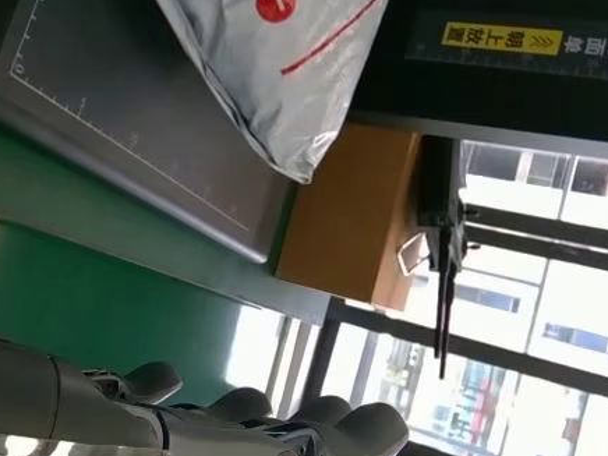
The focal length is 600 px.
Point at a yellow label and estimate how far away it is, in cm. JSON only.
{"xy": [480, 36], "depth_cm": 51.4}
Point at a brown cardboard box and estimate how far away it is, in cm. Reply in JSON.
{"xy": [353, 221], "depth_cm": 67.5}
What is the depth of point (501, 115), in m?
0.497
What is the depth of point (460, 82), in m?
0.515
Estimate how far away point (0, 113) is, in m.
0.286
